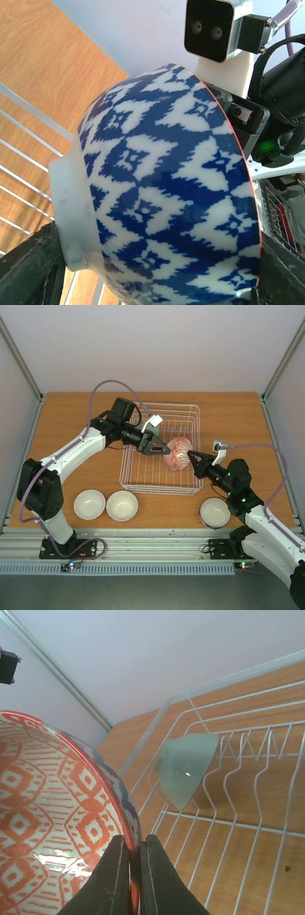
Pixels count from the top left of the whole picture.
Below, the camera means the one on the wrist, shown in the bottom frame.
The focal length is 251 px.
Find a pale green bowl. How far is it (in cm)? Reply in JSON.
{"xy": [186, 768], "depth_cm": 31.2}
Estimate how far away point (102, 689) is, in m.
0.824
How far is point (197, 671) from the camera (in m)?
0.601
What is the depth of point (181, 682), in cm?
65.1
